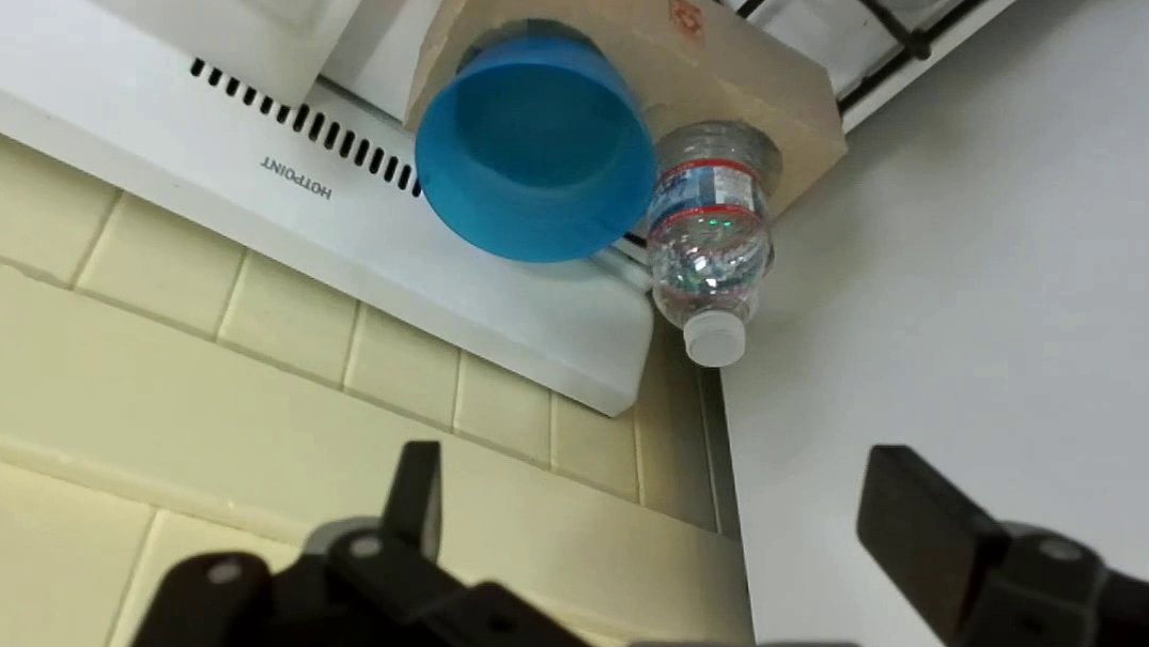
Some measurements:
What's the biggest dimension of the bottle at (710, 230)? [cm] I'd guess 12.8cm.
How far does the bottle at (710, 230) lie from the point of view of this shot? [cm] 39.2cm.
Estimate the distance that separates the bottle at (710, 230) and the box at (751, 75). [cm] Around 9.0cm.
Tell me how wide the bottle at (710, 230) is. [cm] Somewhere near 6.3cm.
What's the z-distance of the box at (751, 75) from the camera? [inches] Maybe 16.1in.
